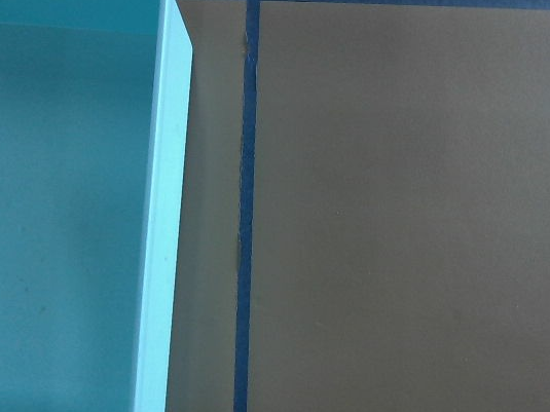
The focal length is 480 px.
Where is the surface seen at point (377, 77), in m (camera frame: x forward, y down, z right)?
(0.353, -0.096, 0.077)

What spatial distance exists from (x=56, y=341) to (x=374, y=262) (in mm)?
247

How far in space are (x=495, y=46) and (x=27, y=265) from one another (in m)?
0.39

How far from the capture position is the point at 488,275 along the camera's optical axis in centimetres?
35.1

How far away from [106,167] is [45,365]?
0.16m

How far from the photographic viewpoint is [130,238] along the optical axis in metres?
0.36

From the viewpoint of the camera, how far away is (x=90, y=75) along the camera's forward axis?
361mm

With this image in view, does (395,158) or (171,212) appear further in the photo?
(395,158)

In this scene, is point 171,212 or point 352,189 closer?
point 171,212

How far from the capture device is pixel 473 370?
35.2 cm

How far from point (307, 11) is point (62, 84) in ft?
0.63

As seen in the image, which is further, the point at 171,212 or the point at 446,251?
the point at 446,251

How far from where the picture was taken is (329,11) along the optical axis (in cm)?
35.4

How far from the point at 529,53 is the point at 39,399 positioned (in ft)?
1.48

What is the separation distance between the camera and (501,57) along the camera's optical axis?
1.142 ft

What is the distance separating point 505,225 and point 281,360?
7.75 inches

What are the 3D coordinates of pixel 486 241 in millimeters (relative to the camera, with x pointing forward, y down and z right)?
(350, 27, 159)

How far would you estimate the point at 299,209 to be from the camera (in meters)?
0.36

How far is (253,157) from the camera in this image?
1.174 ft

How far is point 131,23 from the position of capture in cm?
34.0

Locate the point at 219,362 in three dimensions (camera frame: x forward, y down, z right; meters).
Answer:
(0.361, 0.118, -0.042)
